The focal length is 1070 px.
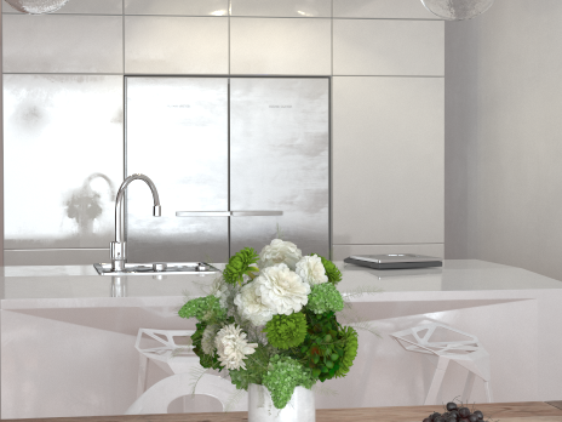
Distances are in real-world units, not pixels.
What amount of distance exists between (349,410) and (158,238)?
10.4ft

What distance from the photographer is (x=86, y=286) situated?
3917 millimetres

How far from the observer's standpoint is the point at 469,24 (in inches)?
249

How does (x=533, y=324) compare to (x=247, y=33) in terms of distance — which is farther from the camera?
(x=247, y=33)

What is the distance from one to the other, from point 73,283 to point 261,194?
1967mm

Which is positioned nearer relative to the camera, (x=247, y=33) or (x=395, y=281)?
(x=395, y=281)

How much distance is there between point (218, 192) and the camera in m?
5.75

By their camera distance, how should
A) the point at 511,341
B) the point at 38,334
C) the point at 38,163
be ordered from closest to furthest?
1. the point at 38,334
2. the point at 511,341
3. the point at 38,163

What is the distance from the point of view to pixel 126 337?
381 cm

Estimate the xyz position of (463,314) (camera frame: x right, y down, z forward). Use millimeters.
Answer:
(663, 379, 4041)

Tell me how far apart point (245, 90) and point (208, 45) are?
309 mm

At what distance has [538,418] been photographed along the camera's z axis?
2566 millimetres

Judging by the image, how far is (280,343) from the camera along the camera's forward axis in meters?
2.02

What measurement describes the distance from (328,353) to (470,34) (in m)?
4.57

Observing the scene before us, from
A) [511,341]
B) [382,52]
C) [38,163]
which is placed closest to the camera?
[511,341]

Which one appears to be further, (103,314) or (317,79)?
(317,79)

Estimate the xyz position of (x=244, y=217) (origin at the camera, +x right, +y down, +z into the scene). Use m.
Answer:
(-0.20, 0.04, 5.79)

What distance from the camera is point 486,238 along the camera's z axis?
6125mm

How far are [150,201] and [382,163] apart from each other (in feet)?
4.21

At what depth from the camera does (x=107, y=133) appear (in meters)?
5.59

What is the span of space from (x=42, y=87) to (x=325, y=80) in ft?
4.98

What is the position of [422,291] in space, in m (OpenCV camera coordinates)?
(0.51, 0.29, 3.98)

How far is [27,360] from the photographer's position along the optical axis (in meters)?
3.67
